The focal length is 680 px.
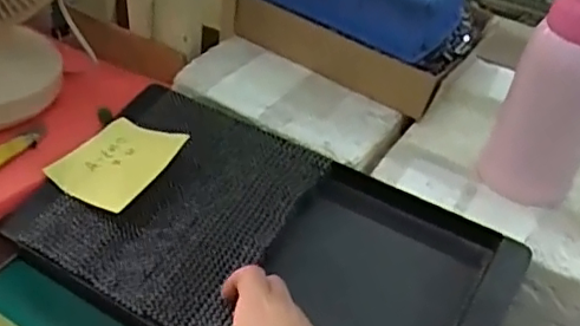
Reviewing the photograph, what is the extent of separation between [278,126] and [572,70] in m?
0.25

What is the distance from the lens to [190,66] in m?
0.69

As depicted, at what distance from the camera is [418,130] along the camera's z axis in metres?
0.69

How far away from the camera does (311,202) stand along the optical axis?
1.929ft

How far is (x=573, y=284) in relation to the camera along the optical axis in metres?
0.57

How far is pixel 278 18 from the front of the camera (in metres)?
0.73

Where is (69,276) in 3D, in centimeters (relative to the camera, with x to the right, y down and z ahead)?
(-17.3, 8.9, 51.6)

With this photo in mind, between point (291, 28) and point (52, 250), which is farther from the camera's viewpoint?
point (291, 28)

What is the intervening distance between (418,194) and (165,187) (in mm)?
222

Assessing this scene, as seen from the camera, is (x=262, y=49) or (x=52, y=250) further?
(x=262, y=49)

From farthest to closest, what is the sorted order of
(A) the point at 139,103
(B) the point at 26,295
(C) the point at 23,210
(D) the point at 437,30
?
1. (D) the point at 437,30
2. (A) the point at 139,103
3. (C) the point at 23,210
4. (B) the point at 26,295

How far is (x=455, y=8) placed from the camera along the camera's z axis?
72.7cm

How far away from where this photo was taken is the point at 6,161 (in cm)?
58.5

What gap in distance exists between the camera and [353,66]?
2.636ft

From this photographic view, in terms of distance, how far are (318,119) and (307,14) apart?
130 mm

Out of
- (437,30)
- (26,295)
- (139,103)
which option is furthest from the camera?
(437,30)

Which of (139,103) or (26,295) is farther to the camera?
(139,103)

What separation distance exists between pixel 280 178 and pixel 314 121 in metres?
0.10

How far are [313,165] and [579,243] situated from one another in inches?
9.10

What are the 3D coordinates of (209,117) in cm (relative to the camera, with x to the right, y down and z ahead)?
(-7.6, -4.3, 63.5)

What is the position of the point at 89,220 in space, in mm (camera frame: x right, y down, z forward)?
(-163, 47, 539)

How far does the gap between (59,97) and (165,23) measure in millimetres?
185

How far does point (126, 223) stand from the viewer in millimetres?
535
